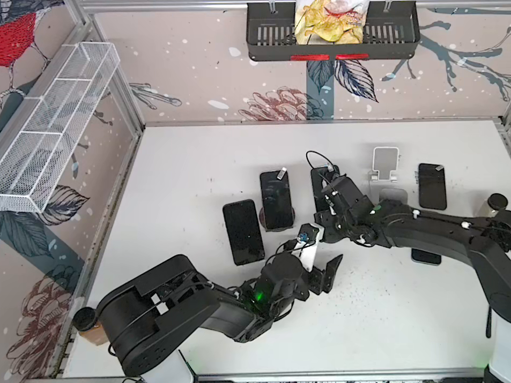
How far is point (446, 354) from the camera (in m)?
0.807
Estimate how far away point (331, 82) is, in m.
1.180
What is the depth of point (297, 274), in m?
0.685
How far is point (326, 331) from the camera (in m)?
0.836
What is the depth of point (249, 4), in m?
0.932
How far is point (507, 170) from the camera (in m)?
1.126
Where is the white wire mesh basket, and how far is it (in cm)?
(28, 171), 71.9 cm
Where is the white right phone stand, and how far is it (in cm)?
(384, 164), 102.1 cm
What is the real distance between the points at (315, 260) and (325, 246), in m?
0.187
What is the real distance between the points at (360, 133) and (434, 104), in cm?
24.8
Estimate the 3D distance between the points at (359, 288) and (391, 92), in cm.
61.2
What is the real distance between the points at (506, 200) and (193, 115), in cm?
92.6
